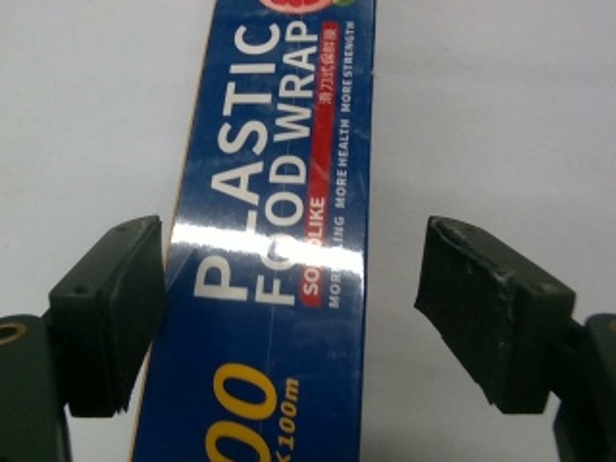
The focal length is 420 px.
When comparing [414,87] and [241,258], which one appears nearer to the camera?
[241,258]

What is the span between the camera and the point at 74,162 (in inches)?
6.91

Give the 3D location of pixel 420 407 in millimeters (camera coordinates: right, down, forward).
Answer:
(36, 57, 140)

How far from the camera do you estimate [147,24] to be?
0.197 metres

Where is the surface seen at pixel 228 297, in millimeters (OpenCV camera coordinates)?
(-20, 16, 101)

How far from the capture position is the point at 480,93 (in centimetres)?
17.4

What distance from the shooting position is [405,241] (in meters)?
0.157

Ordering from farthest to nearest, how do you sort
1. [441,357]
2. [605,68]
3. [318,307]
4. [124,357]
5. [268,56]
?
1. [605,68]
2. [441,357]
3. [268,56]
4. [318,307]
5. [124,357]

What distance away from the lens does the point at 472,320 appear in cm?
8.2

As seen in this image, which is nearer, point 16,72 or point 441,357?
point 441,357

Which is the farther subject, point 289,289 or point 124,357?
point 289,289

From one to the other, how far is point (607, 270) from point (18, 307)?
217mm

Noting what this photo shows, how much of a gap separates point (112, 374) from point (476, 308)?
0.215ft

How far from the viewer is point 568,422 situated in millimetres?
66

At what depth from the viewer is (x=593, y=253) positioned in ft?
0.500

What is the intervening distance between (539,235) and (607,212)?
2.5 centimetres

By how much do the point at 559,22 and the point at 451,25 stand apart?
0.042 m

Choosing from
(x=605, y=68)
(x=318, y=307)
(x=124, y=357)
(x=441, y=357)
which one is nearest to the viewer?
(x=124, y=357)

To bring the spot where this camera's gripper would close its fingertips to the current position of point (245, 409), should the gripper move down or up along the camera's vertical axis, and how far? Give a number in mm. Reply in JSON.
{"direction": "down", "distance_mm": 34}

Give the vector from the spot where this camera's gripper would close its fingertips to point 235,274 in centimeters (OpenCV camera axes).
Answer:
(-1.6, 0.4, -1.0)

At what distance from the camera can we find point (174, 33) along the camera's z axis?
0.194m

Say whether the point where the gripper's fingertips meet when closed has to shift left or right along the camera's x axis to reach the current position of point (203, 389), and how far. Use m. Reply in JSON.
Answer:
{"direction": "left", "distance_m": 0.022}

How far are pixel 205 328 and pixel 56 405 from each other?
0.050 meters

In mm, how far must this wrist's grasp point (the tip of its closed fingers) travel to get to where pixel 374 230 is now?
54

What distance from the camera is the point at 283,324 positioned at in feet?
0.322

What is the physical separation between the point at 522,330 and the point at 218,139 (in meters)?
0.085

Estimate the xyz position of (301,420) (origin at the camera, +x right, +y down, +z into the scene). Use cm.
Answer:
(-0.2, 4.1, 9.2)
